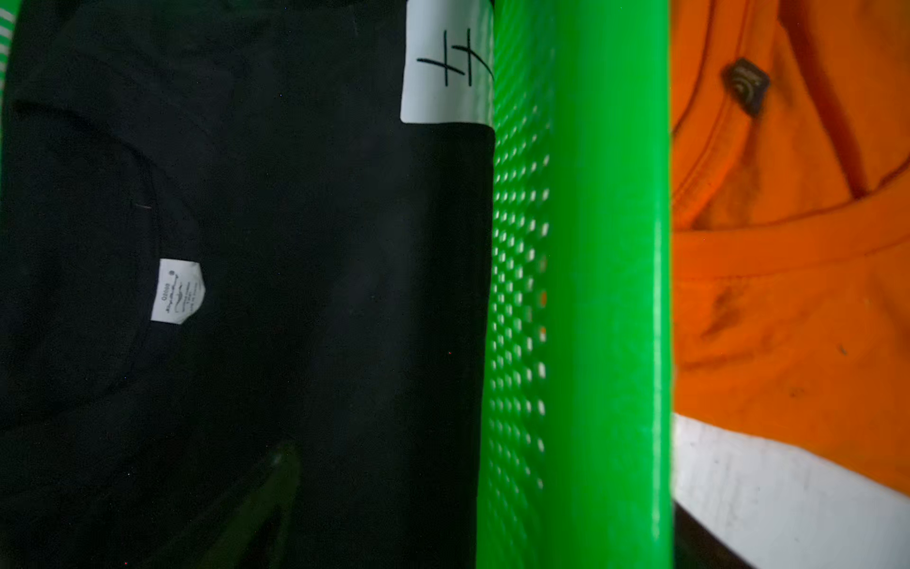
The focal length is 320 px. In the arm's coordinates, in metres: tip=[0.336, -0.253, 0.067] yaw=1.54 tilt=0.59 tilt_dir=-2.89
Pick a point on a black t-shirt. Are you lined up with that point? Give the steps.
Black t-shirt: pixel (206, 137)
Spot straight below the gripper: (467, 420)
Error right in the picture: about -0.129 m
Error up in the picture: about 0.123 m
Picture right, in the arm's axes = (cos(yaw), sin(yaw)) = (cos(1.54), sin(1.54)) = (0.031, 1.000)
Picture up, in the arm's axes = (-sin(yaw), cos(yaw)) = (-1.000, 0.031)
Move = error right * picture right + error up * picture up = -0.129 * (0.031, 1.000) + 0.123 * (-1.000, 0.031) = (-0.127, -0.125) m
Goal = tip + move = (0.336, -0.253) + (-0.127, -0.125) = (0.209, -0.378) m
Length of the move = sqrt((-0.127)^2 + (-0.125)^2) = 0.178 m
Lined up (within 0.02 m)? 0.178 >= 0.02, so no
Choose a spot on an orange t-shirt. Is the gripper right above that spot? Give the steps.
Orange t-shirt: pixel (791, 182)
Spot straight below the gripper: (467, 420)
Error right in the picture: about 0.123 m
Error up in the picture: about 0.086 m
Picture right, in the arm's axes = (cos(yaw), sin(yaw)) = (cos(1.54), sin(1.54)) = (0.031, 1.000)
Picture up, in the arm's axes = (-sin(yaw), cos(yaw)) = (-1.000, 0.031)
Move = error right * picture right + error up * picture up = 0.123 * (0.031, 1.000) + 0.086 * (-1.000, 0.031) = (-0.082, 0.126) m
Goal = tip + move = (0.336, -0.253) + (-0.082, 0.126) = (0.254, -0.127) m
Length of the move = sqrt((-0.082)^2 + 0.126^2) = 0.150 m
Lined up (within 0.02 m)? 0.150 >= 0.02, so no
